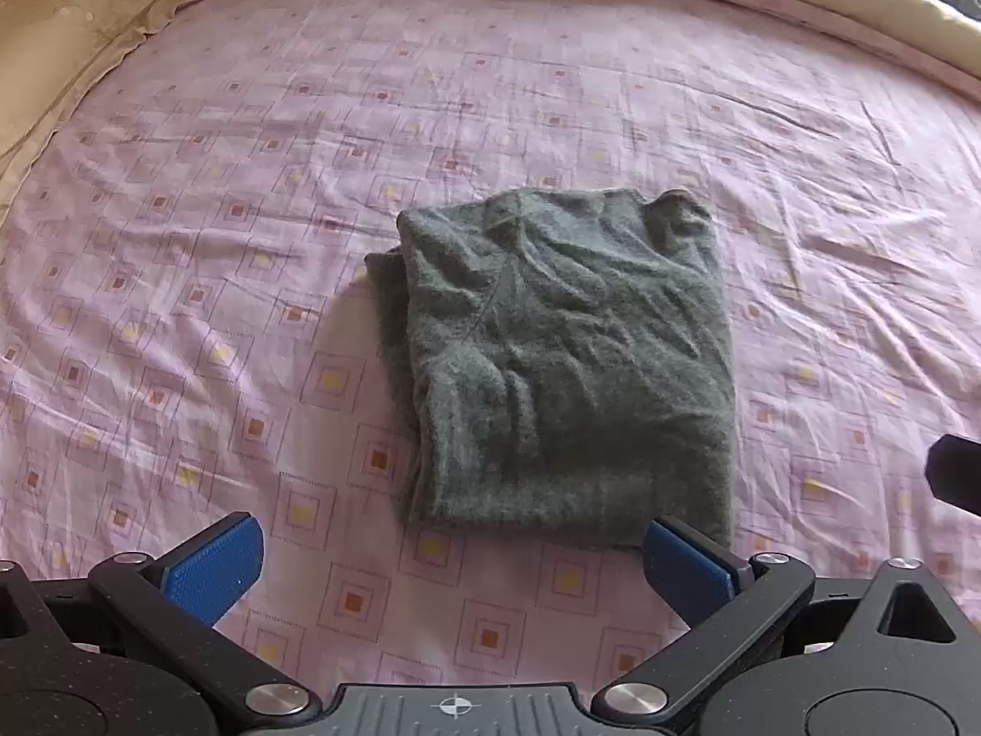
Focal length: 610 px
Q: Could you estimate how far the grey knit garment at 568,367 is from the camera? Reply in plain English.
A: Seen from the camera, the grey knit garment at 568,367 lies at a depth of 13.4 inches.
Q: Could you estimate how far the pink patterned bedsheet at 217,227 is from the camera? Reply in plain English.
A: The camera sees the pink patterned bedsheet at 217,227 at a depth of 17.6 inches.
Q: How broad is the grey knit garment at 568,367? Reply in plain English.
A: Edge to edge, the grey knit garment at 568,367 spans 8.3 inches.
